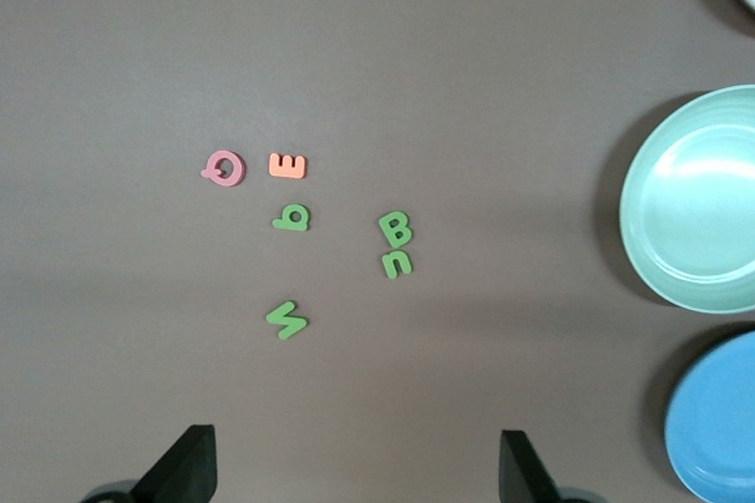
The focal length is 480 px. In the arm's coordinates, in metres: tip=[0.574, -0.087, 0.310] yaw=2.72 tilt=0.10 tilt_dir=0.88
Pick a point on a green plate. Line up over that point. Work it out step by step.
Green plate: at (702, 199)
Spot straight below the gripper: (386, 276)
Gap right in the picture ≈ 0.291 m
Gap up in the picture ≈ 0.069 m
Picture right, in the arm's axes = (cos(yaw), sin(yaw)) = (cos(2.72), sin(2.72)) = (-0.912, 0.409)
Picture up, in the arm's axes = (-sin(yaw), cos(yaw)) = (-0.409, -0.912)
Move = gap right · picture right + gap up · picture up = 0.291 · (-0.912, 0.409) + 0.069 · (-0.409, -0.912) = (-0.294, 0.056) m
Target = tip + move = (0.574, -0.087) + (-0.294, 0.056) = (0.280, -0.031) m
Length of the move = √((-0.294)² + 0.056²) = 0.299 m
Lined up before moving (within 0.02 m)? 0.299 ≥ 0.02, so no
